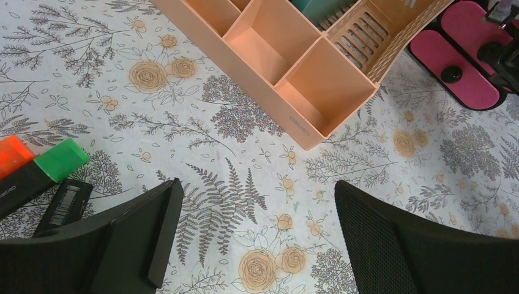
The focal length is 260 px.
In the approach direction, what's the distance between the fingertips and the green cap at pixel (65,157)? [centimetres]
6 centimeters.
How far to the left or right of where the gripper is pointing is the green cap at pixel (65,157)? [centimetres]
Left: 17 centimeters.
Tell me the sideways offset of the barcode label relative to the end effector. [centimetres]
Left: 16 centimeters.
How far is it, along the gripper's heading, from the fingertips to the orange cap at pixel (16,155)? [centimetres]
5 centimeters.
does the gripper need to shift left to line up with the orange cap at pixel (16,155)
Yes.
